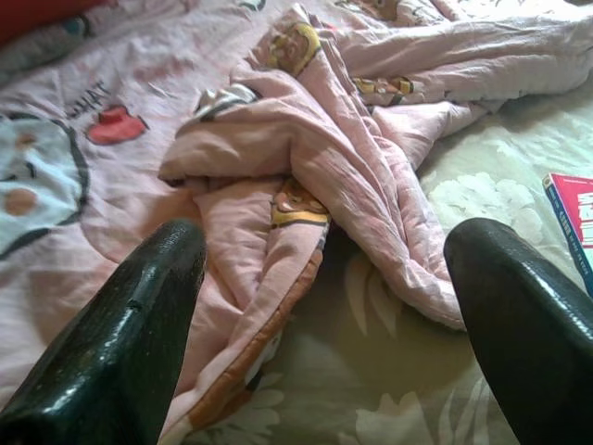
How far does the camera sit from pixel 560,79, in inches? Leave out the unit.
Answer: 21.2
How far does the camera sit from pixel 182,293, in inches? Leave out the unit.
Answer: 3.2
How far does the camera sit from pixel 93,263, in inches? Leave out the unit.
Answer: 11.6
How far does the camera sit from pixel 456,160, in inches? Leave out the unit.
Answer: 17.3
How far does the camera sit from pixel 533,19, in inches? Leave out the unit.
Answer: 20.1
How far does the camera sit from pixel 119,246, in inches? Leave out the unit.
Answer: 12.1
